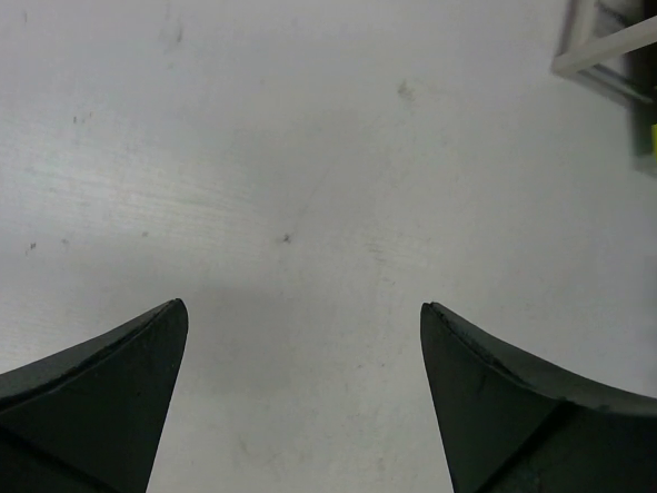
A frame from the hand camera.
For this image, determine the depth of pixel [3, 268]. Answer in millimetres. Just the number.
281
which is deeper pixel [500, 49] or pixel [177, 210]
pixel [500, 49]
Say the depth of pixel [20, 63]. Answer in millimetres. Just the number.
281
Need to know if pixel [465, 253] is further from the camera than pixel [187, 272].
Yes
What is the depth value of pixel [357, 331] (millimetres)? Just the number.
384
Measure how far pixel [177, 210] and pixel [187, 272] are from each other. Answer in millimetres. Just the number.
46
I want to know how far pixel [500, 49] is from pixel [465, 253]. Answer in millimetres. Just the number.
203
